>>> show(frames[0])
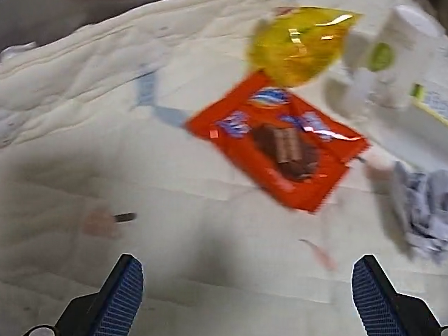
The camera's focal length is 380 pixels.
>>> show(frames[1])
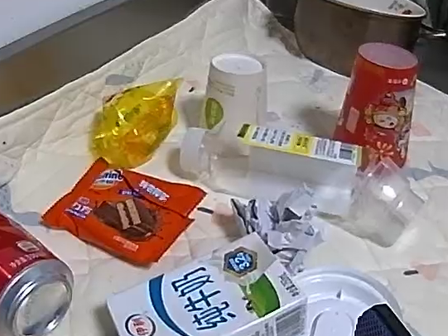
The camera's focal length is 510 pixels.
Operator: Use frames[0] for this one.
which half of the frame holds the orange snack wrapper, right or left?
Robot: right
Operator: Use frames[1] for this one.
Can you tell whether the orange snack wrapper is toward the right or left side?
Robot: left
